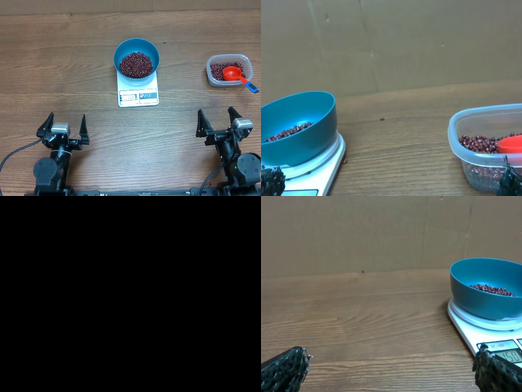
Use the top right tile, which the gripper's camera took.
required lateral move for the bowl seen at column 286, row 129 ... left
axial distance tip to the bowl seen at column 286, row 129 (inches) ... 11.8
